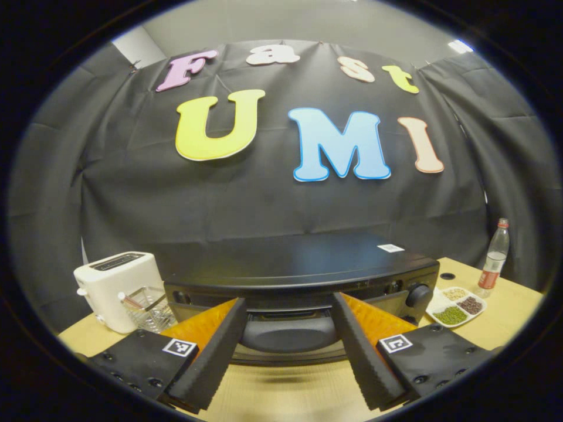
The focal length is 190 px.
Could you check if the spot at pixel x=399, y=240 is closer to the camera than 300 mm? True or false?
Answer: False
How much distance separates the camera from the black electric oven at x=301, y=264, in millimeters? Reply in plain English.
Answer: Maybe 239 mm.
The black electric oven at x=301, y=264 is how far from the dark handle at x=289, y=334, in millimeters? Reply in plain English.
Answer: Approximately 128 mm.
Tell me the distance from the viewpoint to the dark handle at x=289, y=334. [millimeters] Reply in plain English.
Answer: I'd say 115 mm.
